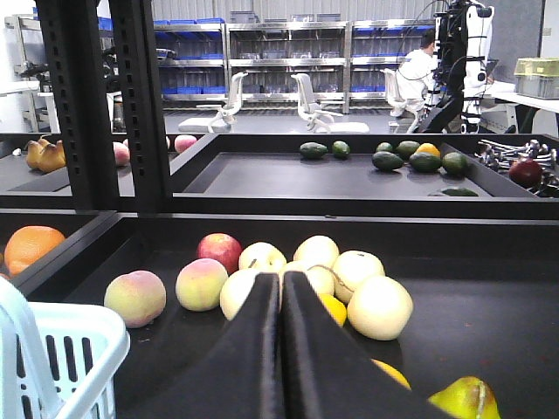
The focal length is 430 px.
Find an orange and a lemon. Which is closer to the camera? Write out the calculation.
Orange: pixel (31, 242), depth ~ 69.4 cm
Lemon: pixel (338, 307), depth ~ 54.9 cm
Compare the depths: 54.9 < 69.4
Answer: lemon
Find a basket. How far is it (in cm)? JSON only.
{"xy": [68, 351], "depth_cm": 37.6}
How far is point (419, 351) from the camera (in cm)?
53.9
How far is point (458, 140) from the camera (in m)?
1.48
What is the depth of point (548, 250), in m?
0.75
